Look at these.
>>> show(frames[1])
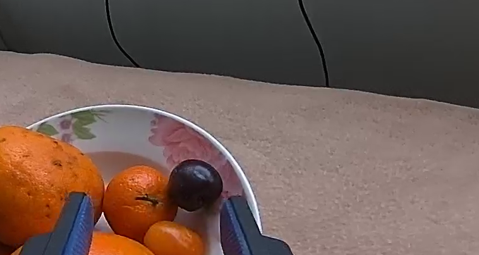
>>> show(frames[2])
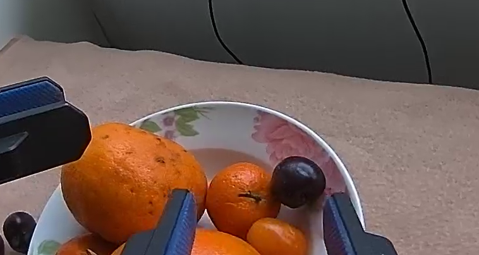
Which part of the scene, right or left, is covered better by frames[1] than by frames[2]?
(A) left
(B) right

(B) right

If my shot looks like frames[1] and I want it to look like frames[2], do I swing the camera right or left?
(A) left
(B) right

(A) left

